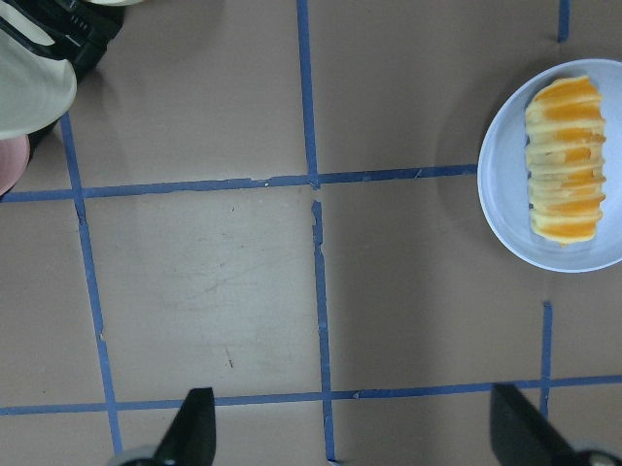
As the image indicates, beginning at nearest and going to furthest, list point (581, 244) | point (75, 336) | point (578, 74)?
point (578, 74)
point (581, 244)
point (75, 336)

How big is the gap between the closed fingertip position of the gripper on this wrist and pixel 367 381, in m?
0.36

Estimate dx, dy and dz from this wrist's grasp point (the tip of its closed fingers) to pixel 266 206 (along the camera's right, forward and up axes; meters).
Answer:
(-0.060, 0.301, 0.087)

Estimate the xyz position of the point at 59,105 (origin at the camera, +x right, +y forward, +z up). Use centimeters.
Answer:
(-21.5, 38.2, 11.0)

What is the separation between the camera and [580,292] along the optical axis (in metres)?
0.48

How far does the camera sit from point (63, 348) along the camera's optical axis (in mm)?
494

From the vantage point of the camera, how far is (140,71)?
0.44 metres

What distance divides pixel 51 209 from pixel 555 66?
50.6 cm

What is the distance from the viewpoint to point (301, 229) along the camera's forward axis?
0.47 m

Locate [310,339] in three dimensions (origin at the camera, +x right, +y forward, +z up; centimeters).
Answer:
(-0.3, 49.0, -11.4)

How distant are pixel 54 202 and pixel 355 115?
0.32 m

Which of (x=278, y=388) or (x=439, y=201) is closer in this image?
(x=439, y=201)

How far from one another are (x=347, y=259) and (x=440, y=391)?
0.18 m

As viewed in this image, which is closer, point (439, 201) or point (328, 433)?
point (439, 201)

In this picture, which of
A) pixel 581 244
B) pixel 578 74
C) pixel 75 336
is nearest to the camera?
pixel 578 74

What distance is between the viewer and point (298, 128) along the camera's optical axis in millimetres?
446

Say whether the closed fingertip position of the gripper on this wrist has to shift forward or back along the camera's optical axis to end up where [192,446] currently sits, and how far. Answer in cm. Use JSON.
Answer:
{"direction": "back", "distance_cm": 3.9}

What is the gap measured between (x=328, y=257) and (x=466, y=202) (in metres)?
0.15

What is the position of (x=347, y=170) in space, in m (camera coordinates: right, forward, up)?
(0.034, 0.454, 0.065)

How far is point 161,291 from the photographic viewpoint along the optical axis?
481mm

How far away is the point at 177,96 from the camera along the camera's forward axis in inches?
17.33

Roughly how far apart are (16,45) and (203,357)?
13.88 inches

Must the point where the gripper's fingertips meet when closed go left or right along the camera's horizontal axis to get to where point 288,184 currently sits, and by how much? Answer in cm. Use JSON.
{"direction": "left", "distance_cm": 3.8}

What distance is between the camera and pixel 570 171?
40.2cm

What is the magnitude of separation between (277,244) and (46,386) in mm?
309

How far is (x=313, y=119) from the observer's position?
44.4 centimetres
